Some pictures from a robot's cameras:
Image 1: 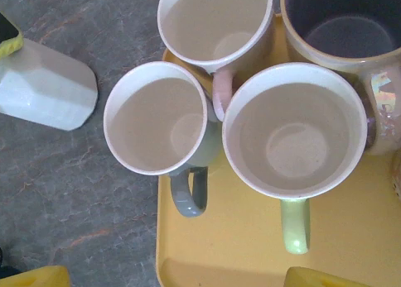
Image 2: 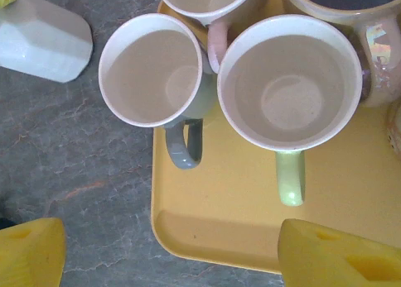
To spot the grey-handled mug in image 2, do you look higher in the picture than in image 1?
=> Yes
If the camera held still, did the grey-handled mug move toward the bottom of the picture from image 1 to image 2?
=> No
